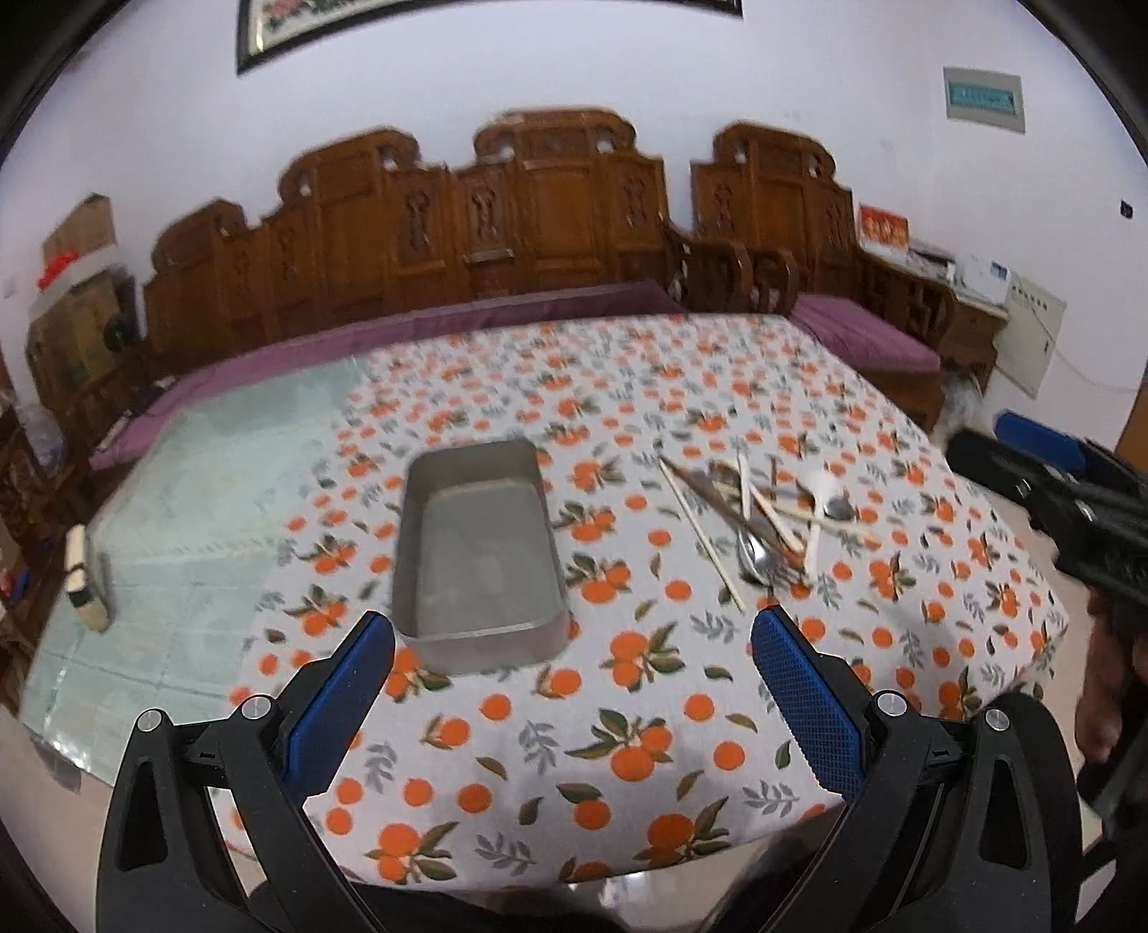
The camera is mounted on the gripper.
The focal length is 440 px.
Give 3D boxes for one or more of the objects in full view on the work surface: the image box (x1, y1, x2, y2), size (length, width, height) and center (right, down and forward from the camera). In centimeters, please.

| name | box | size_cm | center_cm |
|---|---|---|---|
| gray metal tray | [391, 439, 570, 674] | [22.0, 13.0, 5.1] | [-8.1, 6.2, 35.3] |

